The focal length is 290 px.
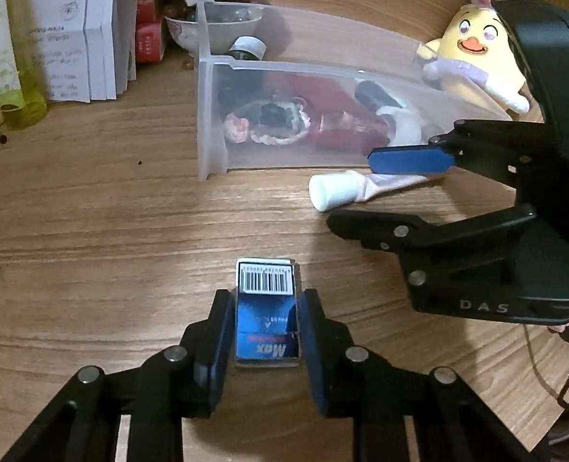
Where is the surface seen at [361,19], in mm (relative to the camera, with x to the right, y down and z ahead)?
(116, -305, 333)

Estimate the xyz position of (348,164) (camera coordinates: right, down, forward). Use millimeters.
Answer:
(46, -47, 202)

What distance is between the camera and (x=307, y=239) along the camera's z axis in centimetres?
16.2

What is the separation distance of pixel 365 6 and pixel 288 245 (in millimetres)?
381

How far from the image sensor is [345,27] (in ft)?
0.806

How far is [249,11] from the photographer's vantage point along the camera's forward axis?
0.214 m

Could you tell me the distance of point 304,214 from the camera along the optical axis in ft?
0.563

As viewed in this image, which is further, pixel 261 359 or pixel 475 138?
pixel 475 138

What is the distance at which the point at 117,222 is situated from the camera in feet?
0.467

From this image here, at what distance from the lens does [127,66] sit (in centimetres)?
21.0

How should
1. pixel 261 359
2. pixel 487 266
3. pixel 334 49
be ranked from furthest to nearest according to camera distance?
pixel 334 49
pixel 261 359
pixel 487 266

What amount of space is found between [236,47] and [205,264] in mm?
173

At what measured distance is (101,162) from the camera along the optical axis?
16.4 cm

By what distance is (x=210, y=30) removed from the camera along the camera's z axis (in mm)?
222

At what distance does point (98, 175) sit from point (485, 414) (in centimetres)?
21.7

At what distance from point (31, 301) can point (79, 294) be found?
3.1 centimetres

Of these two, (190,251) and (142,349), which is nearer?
(142,349)

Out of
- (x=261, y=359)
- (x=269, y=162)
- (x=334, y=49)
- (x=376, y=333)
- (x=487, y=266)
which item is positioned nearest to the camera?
(x=487, y=266)

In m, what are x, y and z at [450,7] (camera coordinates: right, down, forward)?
(0.280, -0.360, 0.315)

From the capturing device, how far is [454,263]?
102 mm

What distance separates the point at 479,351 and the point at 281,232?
0.466 feet

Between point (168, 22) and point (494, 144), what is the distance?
304mm

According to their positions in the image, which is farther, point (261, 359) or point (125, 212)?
point (125, 212)
